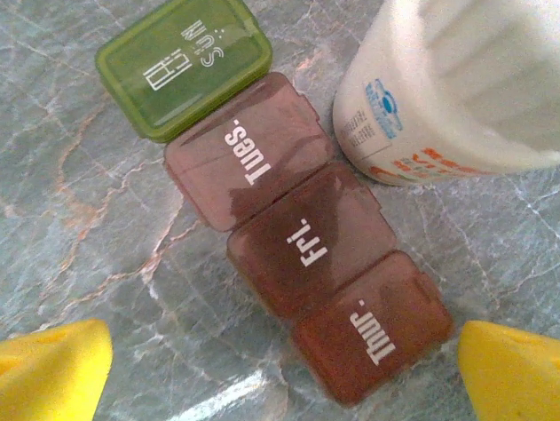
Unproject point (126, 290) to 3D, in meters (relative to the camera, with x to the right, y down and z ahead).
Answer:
(-0.049, 0.026, 0.112)

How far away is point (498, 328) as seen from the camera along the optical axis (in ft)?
0.28

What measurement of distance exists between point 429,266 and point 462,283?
0.042 feet

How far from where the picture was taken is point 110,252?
0.11 meters

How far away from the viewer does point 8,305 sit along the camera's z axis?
112 millimetres

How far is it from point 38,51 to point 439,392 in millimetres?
170

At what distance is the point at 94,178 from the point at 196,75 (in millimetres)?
51

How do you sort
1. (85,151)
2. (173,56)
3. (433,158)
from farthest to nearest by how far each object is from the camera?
1. (85,151)
2. (173,56)
3. (433,158)

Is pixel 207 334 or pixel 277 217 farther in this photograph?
pixel 207 334

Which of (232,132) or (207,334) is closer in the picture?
(232,132)

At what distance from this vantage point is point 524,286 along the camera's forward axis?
11.2 centimetres

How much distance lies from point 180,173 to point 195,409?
7.7cm

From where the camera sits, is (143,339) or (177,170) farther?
(143,339)

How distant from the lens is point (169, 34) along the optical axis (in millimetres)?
87

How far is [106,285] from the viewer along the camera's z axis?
0.11 m

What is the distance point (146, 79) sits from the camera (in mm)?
88

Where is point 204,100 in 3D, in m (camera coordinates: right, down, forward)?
(-0.019, -0.028, 0.087)

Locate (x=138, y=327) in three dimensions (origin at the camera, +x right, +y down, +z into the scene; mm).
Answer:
(-46, 38, 112)

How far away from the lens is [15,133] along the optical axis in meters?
0.11

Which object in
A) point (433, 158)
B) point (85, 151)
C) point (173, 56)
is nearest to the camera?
point (433, 158)

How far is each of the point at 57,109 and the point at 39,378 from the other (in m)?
0.08

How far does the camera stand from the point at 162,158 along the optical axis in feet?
0.36

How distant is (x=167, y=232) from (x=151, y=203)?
10 mm
